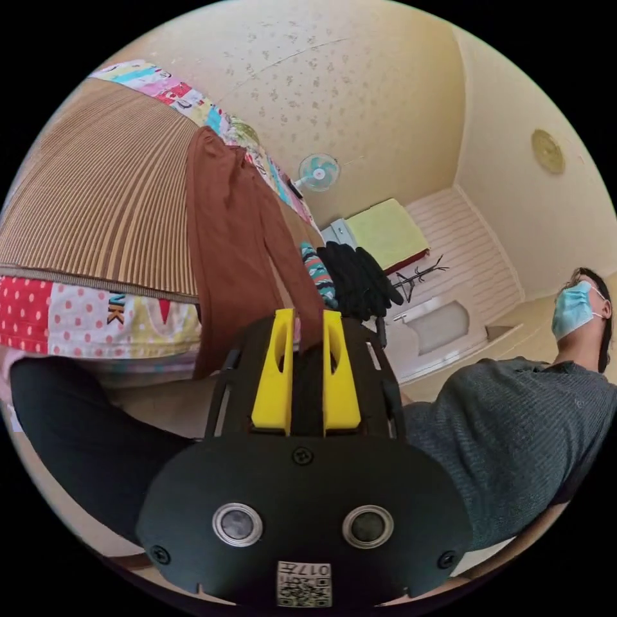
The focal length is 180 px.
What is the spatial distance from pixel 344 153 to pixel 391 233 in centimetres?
114.9

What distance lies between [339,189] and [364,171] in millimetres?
371

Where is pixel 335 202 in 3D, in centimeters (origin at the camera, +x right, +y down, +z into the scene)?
(29.4, -140.3, 201.7)

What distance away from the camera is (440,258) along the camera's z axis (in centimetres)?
204.2

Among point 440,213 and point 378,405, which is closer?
point 378,405

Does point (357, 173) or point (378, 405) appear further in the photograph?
point (357, 173)

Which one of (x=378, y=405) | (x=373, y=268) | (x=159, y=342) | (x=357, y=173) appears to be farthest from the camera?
(x=357, y=173)

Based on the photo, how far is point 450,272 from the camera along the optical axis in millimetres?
2000

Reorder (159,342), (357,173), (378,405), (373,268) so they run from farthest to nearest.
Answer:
1. (357,173)
2. (373,268)
3. (159,342)
4. (378,405)

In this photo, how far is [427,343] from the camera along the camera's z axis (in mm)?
2145

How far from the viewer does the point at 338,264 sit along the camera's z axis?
0.765 m

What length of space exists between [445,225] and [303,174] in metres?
2.146

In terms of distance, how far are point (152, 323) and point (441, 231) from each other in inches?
119.83

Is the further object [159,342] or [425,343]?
[425,343]

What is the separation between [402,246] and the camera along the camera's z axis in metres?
2.033

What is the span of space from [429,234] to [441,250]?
29.1 cm

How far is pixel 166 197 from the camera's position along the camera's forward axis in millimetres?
236

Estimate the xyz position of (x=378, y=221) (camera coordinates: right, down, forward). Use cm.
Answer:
(88.7, -124.0, 213.9)

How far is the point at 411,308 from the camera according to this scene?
7.233 ft

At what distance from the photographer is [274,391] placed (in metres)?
0.071

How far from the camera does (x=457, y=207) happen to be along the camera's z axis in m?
1.940

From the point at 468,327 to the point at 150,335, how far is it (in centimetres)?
292.2

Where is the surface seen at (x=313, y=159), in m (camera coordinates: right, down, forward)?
(0.018, -1.293, 1.178)
